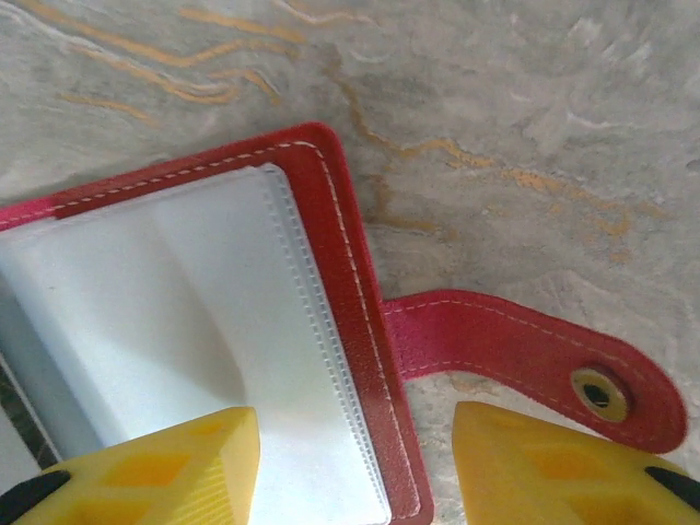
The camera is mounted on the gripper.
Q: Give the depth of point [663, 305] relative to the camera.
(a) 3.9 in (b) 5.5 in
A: (a)
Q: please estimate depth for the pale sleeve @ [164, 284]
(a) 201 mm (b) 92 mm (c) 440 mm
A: (b)
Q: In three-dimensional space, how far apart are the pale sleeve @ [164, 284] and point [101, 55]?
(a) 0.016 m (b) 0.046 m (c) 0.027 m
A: (b)
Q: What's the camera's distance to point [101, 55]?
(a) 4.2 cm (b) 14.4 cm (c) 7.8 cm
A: (c)
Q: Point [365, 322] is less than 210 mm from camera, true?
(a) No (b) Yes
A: (b)
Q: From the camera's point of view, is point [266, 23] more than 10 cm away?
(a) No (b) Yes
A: (a)
